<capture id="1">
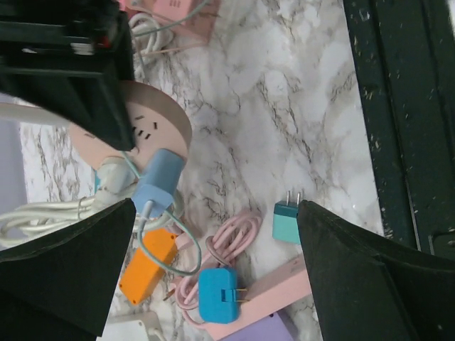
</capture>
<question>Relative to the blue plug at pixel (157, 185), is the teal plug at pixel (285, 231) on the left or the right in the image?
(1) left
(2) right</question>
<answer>(2)</answer>
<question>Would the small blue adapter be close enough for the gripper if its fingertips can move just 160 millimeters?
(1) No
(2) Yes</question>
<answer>(1)</answer>
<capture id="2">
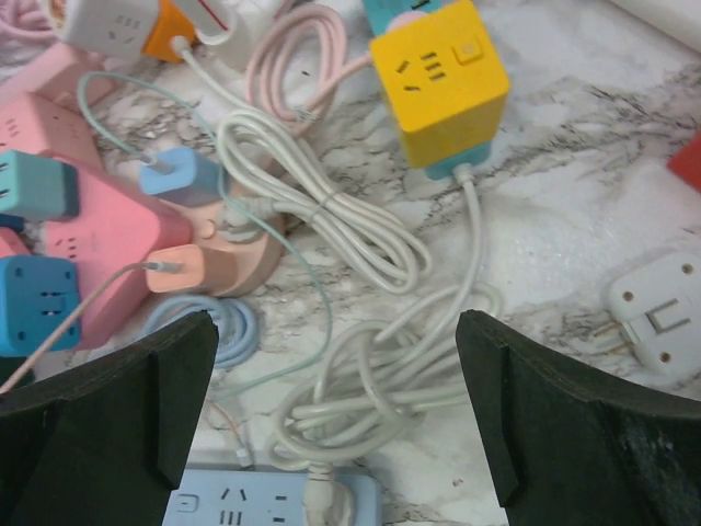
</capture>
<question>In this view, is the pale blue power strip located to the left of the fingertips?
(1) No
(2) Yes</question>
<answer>(2)</answer>
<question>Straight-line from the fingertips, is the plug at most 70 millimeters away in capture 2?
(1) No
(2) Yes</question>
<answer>(1)</answer>
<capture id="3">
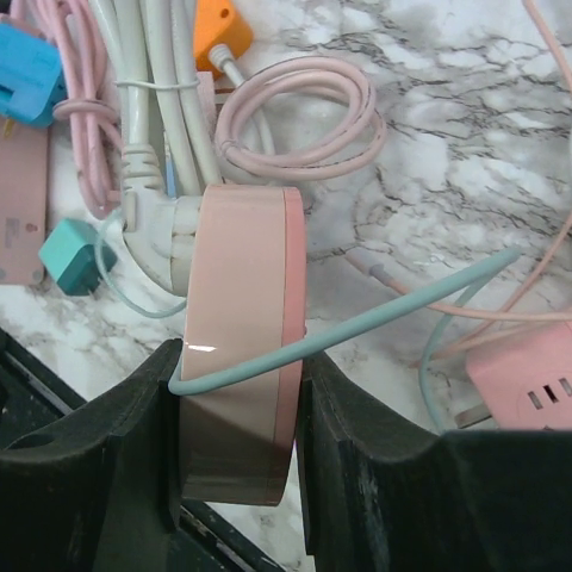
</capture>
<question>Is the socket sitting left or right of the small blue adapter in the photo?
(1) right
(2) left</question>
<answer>(1)</answer>
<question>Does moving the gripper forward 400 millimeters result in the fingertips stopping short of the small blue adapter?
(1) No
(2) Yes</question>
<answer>(1)</answer>
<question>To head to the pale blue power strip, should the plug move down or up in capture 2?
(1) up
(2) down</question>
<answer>(2)</answer>
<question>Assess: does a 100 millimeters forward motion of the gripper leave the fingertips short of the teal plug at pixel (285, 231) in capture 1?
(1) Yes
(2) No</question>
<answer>(2)</answer>
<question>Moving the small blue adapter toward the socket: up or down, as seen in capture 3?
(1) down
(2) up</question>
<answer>(1)</answer>
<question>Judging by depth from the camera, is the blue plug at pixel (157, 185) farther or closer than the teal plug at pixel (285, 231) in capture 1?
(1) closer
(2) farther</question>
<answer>(1)</answer>
